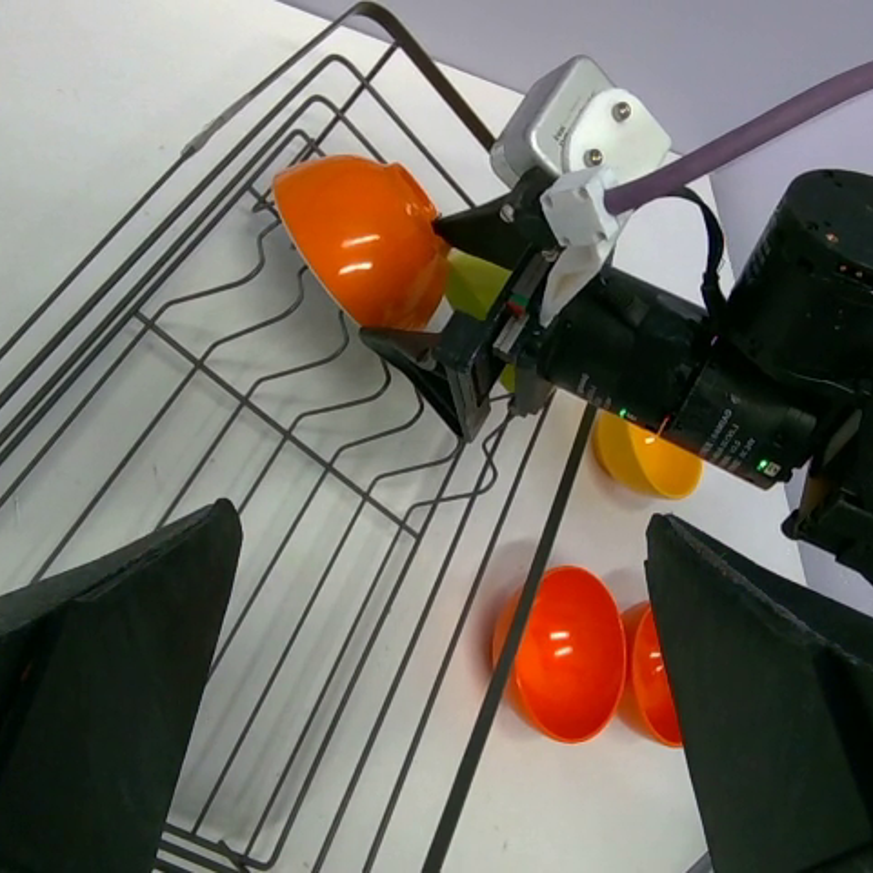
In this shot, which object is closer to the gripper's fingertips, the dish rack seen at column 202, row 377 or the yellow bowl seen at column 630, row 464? The dish rack.
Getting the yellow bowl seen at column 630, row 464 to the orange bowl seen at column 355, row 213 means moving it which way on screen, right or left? Left.
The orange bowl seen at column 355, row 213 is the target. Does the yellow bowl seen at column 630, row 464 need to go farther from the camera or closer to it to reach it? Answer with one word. Closer.
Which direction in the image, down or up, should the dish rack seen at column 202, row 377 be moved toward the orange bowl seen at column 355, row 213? Up.
